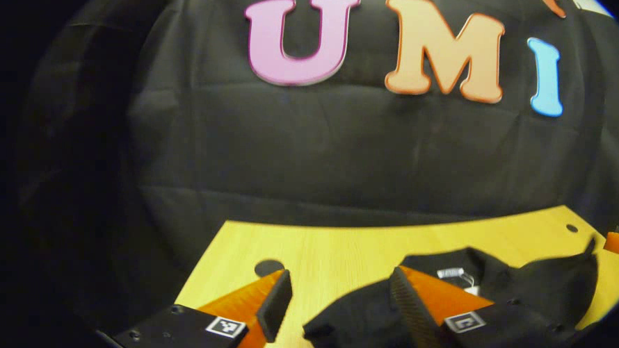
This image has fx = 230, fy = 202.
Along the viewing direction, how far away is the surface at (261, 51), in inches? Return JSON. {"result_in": 18.2}
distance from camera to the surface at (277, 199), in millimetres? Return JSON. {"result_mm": 592}
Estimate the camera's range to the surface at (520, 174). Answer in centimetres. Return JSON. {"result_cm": 43.8}
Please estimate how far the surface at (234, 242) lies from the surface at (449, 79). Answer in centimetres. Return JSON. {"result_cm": 61.6}
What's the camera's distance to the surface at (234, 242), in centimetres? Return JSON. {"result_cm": 39.8}
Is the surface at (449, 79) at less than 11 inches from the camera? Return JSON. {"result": false}
